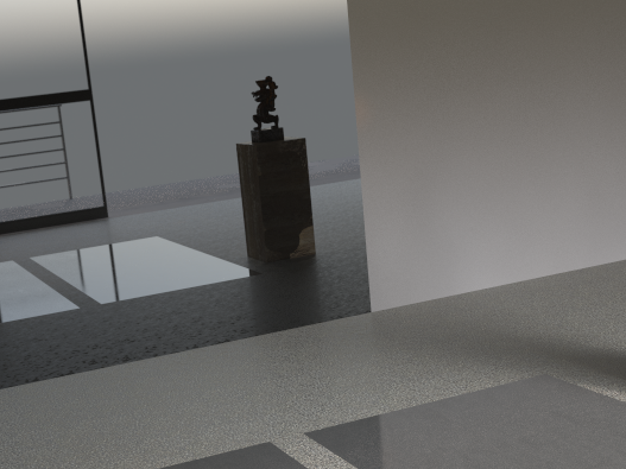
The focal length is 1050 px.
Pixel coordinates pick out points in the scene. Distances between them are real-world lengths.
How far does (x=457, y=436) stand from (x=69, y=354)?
1745 mm

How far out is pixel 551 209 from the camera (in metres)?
5.23

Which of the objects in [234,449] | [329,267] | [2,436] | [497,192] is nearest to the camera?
[234,449]

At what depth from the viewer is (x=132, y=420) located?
11.8ft

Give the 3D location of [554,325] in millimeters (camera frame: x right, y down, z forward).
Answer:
(969, 373, 4370)

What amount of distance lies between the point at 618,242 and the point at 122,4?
9.08ft

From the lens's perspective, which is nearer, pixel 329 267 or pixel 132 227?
pixel 132 227

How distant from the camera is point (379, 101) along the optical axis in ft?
15.5

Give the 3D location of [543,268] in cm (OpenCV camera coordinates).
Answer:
(111, 17, 525)

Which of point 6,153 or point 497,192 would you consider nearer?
point 6,153

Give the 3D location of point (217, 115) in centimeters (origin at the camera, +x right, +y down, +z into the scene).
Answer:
(-40, -49, 440)

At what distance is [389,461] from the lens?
3080 millimetres

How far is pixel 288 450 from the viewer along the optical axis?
322 cm

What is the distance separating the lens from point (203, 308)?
4469 mm

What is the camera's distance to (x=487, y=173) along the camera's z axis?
5037mm

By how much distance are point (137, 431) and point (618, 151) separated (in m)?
2.99

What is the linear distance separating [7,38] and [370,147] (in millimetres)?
1650

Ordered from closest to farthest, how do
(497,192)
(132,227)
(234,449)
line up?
(234,449), (132,227), (497,192)

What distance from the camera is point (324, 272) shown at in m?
4.71

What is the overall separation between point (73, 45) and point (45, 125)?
1.08ft

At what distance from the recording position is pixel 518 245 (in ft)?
17.0

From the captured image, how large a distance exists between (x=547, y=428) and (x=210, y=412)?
3.69ft
